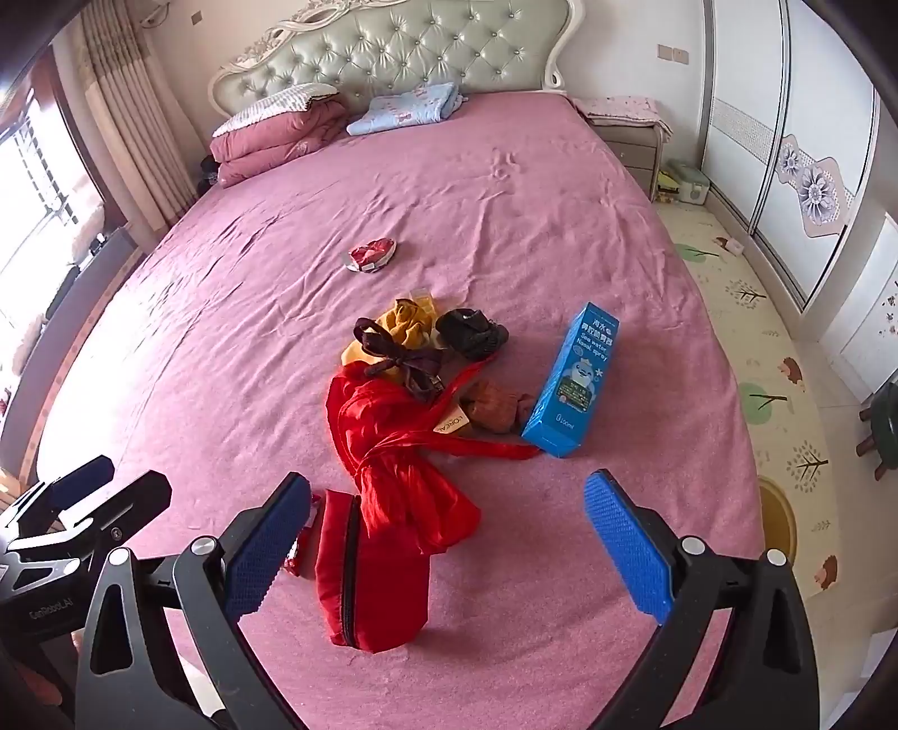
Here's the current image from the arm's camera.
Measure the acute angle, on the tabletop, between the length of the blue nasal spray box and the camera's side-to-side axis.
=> about 59°
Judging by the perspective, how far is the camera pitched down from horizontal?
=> about 52°
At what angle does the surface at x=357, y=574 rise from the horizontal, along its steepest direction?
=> about 21°
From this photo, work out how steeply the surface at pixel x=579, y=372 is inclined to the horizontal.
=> about 19°
